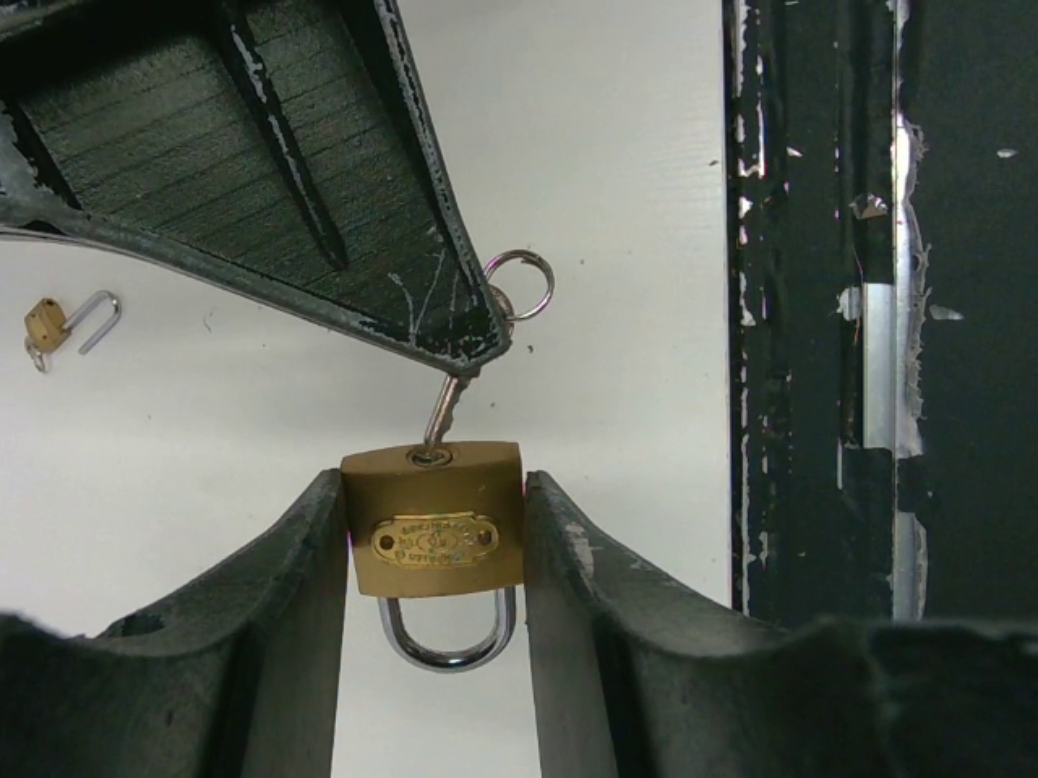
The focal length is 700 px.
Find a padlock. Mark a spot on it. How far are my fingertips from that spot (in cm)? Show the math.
Where the fingertips would meet: pixel (438, 478), depth ≈ 14.9 cm
Padlock: pixel (433, 498), depth ≈ 13.7 cm
Ahead = object depth - fingertip depth = 13.7 - 14.9 = -1.2 cm
Right of the fingertips ≈ -0.1 cm
Down from the fingertips ≈ 0.2 cm
Distance = sqrt(ahead^2 + right^2 + down^2) = sqrt((-1.2)^2 + (-0.1)^2 + 0.2^2) = 1.2 cm
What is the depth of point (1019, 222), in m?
0.266
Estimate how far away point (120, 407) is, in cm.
48.2
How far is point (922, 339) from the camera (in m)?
0.283
